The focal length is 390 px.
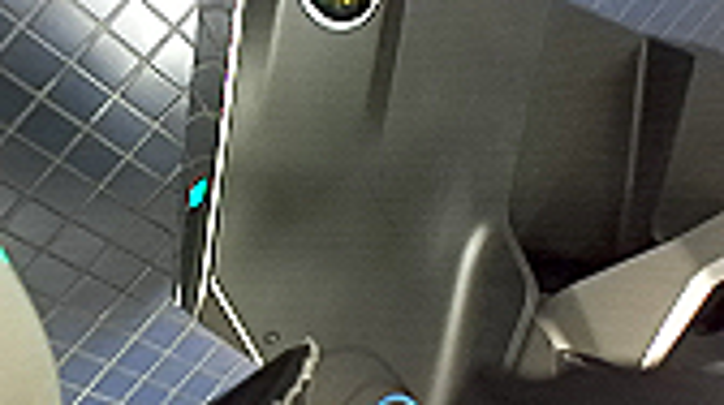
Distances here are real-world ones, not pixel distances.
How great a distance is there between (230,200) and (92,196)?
1.131ft

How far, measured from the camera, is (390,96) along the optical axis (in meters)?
0.260

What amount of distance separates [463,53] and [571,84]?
0.157m

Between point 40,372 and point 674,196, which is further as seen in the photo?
point 674,196

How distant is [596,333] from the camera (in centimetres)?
26.0

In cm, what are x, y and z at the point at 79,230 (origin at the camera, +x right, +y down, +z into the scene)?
(-34.6, 2.2, 48.0)

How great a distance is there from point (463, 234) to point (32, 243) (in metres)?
0.506

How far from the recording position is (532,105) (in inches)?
13.76

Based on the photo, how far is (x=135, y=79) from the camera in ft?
1.470

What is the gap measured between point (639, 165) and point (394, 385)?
0.331 metres

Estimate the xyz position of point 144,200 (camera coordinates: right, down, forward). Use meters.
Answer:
(-0.273, -0.016, 0.494)

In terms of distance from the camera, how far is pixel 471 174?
0.966 feet

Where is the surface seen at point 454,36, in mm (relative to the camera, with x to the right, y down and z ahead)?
(69, -124, 269)

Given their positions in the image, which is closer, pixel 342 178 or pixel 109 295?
pixel 342 178

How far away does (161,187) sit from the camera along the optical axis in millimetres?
497

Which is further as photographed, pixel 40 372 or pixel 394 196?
pixel 394 196

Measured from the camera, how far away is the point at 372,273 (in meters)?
0.279

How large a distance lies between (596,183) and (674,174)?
0.241ft

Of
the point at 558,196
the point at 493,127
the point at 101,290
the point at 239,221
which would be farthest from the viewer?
the point at 101,290

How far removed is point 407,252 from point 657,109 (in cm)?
31.1

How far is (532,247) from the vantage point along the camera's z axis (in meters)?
0.368

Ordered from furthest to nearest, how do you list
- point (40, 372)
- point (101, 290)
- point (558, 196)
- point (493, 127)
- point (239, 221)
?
point (101, 290), point (558, 196), point (493, 127), point (239, 221), point (40, 372)

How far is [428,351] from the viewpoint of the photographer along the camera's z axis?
0.305 meters
